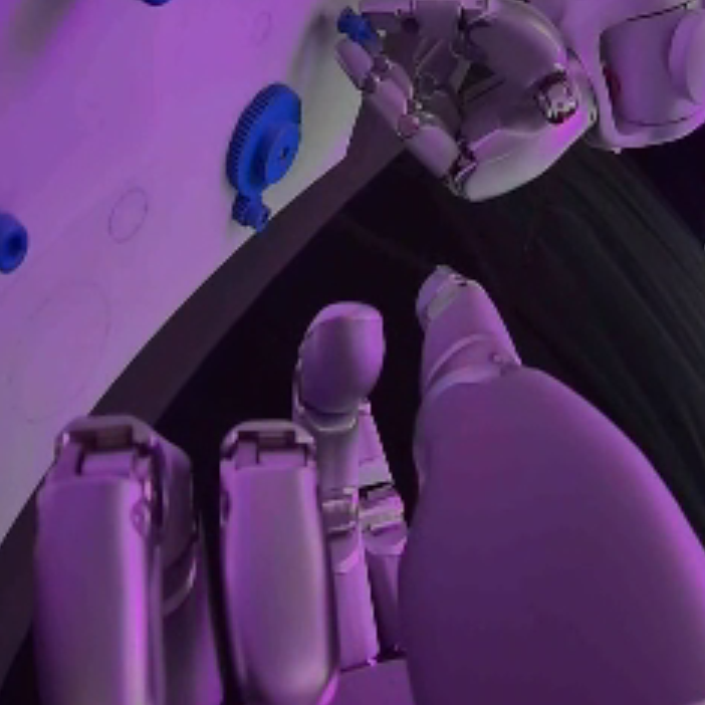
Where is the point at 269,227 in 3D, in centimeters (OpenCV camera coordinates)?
(-7.3, -8.7, 35.2)

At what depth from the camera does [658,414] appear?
1.11 m

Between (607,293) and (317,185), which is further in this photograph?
(607,293)

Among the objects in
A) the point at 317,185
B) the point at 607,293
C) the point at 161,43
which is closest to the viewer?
the point at 161,43

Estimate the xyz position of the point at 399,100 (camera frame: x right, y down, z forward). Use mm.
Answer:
(24, -123, 232)

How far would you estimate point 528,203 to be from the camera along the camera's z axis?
4.093 ft

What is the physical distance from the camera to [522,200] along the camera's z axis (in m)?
1.23

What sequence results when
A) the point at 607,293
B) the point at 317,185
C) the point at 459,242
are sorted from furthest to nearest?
the point at 607,293 → the point at 459,242 → the point at 317,185

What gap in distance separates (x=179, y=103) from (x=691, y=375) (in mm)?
1983

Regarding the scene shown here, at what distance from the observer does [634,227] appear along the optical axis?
1730 millimetres

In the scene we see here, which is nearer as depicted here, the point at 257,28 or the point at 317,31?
the point at 257,28

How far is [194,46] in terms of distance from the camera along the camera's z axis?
0.534 feet

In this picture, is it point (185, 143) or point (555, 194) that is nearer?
point (185, 143)

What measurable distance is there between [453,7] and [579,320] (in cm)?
110.1

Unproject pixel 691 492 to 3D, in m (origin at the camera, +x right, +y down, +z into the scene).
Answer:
(1.152, 0.366, 1.027)

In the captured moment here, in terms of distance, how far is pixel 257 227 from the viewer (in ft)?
0.91

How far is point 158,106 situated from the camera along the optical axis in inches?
6.50

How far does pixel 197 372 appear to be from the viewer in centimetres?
37.0

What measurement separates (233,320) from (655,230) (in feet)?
8.18

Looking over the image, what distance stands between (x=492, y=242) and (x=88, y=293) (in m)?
1.02

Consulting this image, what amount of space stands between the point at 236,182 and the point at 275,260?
16.6cm

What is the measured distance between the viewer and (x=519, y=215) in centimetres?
118.1

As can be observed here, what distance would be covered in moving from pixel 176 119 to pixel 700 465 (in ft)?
5.67
